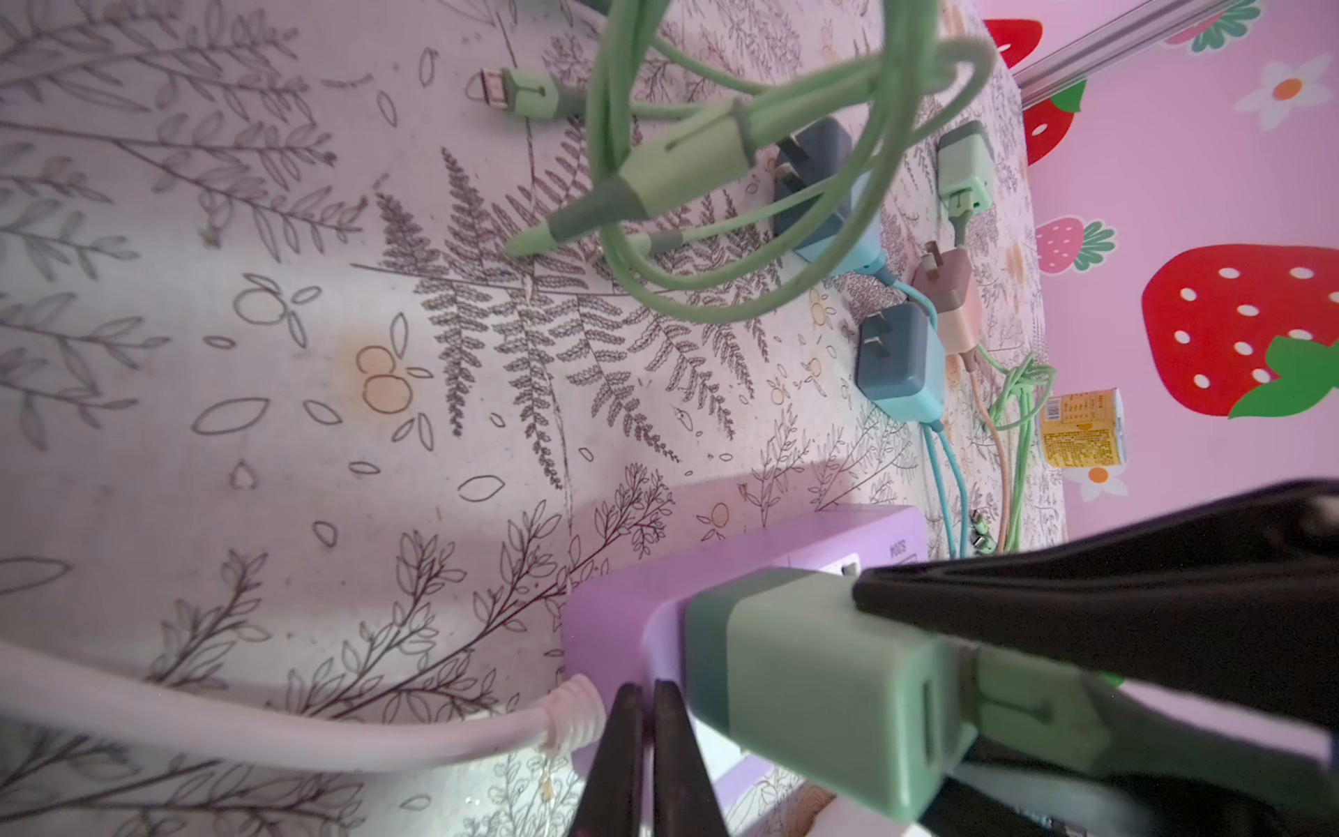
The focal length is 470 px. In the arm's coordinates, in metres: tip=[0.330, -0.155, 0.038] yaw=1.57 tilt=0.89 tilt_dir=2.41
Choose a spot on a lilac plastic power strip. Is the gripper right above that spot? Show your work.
Lilac plastic power strip: pixel (616, 616)
Spot straight below the gripper: (593, 685)
Gap right in the image: about 0.000 m
Gap up in the image: about 0.015 m
Image right, in the arm's axes = (cos(yaw), sin(yaw)) = (cos(1.57), sin(1.57)) = (0.001, 1.000)
Image up, in the arm's axes = (-sin(yaw), cos(yaw)) = (-1.000, 0.001)
Move = gap right * image right + gap up * image up = 0.000 * (0.001, 1.000) + 0.015 * (-1.000, 0.001) = (-0.015, 0.000) m
Target = tip + move = (0.330, -0.155) + (-0.015, 0.000) = (0.315, -0.155) m
Distance to move = sqrt((-0.015)^2 + 0.000^2) = 0.015 m
Lined up (within 0.02 m)? 0.015 < 0.02, so yes
